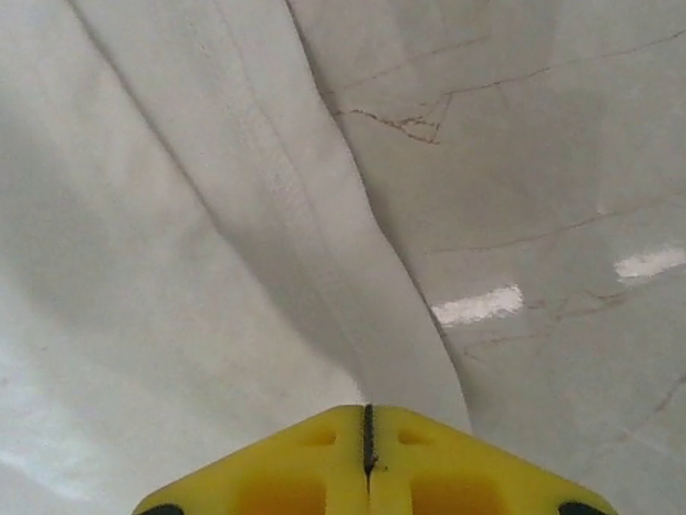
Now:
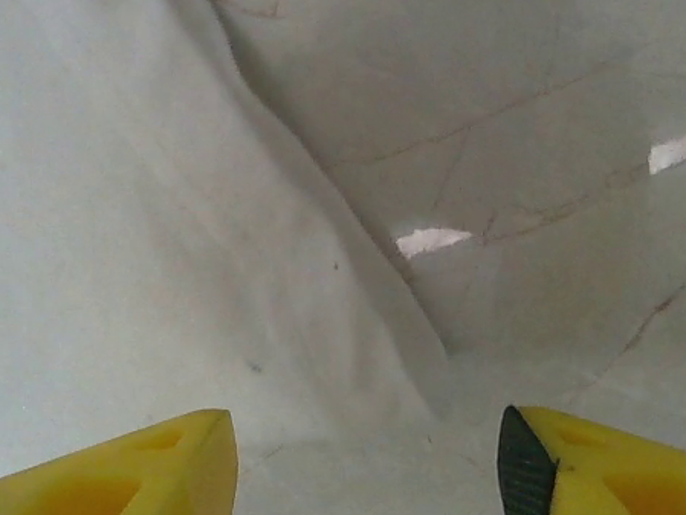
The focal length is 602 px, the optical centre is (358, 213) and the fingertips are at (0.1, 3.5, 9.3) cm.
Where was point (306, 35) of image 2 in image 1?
[450, 158]
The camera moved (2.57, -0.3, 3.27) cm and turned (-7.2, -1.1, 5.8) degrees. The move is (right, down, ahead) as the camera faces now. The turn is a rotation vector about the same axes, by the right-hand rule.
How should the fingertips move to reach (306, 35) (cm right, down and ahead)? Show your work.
Same point in image 1: (450, 158)
Lens distortion: small
Without the rotation = (450, 158) rotated by (7.2, 1.1, -5.8) degrees = (454, 70)
Parallax in x = 454 - 306 = 148 px
Pixels from centre = 454 - 358 = 96 px
Depth = (focal length * move right - pixels from centre * move ahead) / parallax = (602 * 2.57 - 96 * 3.27) / 148 = (1547.14 - 313.92) / 148 = 1233.22 / 148 = 8.3 cm
Right of the camera = (x - centre x) * depth / focal length = (306 - 358) * 8.3 / 602 = -0.7 cm
Down from the camera = (y - centre y) * depth / focal length = (35 - 213) * 8.3 / 602 = -2.5 cm
From the fingertips = (right, down, depth) - fingertips = (-0.7, -2.5, 8.3) - (0.1, 3.5, 9.3) = (-0.8, -6.0, -1.0) cm
Would the fingertips close on that exact spot? no
